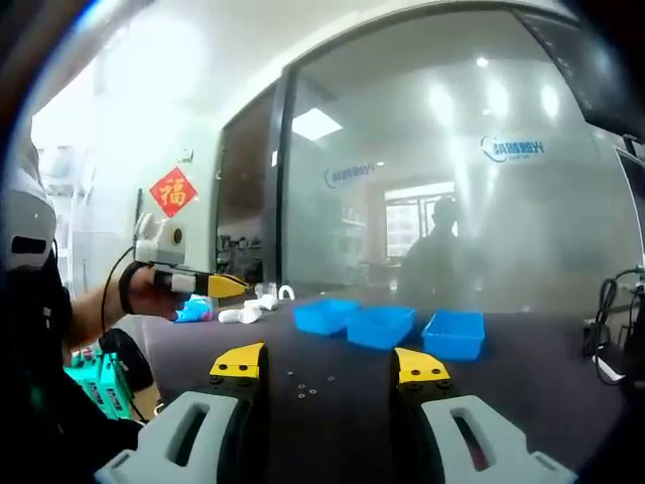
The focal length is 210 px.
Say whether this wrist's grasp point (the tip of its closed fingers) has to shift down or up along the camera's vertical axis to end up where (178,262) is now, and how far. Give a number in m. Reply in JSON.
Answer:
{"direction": "up", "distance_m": 0.034}

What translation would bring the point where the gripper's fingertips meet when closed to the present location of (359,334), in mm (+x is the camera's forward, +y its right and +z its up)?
(307, 44, -131)

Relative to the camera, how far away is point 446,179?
0.606 meters

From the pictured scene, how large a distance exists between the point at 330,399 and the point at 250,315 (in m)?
0.421

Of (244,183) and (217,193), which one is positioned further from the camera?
(217,193)

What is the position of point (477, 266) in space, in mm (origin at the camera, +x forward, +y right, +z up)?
(551, 444, -58)

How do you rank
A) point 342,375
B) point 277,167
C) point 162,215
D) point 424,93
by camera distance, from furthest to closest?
1. point 162,215
2. point 277,167
3. point 424,93
4. point 342,375

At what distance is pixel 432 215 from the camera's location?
64.0 centimetres

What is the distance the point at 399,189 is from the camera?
70.8 cm

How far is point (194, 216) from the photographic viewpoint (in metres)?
1.518

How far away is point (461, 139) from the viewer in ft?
1.852

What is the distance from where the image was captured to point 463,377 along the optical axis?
0.242m

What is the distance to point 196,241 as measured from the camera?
5.038 feet

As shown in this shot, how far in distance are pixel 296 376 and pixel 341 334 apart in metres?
0.219

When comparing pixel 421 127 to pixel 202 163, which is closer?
pixel 421 127

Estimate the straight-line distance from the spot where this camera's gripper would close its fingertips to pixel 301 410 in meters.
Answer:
0.180

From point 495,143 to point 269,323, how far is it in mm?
925

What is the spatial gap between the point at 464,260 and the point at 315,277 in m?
0.612

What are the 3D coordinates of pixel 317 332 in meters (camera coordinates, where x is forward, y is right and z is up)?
(0.511, -0.039, -0.213)

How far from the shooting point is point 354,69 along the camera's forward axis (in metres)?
0.806

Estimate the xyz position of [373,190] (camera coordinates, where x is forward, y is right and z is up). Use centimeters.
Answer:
(77.0, 14.9, 21.7)

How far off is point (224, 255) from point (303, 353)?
1540 mm

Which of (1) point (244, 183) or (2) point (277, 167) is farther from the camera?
(1) point (244, 183)

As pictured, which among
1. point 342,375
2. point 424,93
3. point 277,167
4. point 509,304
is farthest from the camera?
point 277,167

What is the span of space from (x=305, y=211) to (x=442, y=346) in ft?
2.655

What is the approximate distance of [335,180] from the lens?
0.877 meters

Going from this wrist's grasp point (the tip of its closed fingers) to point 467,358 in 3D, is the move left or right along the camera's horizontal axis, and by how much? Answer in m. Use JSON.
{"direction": "right", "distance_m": 0.230}
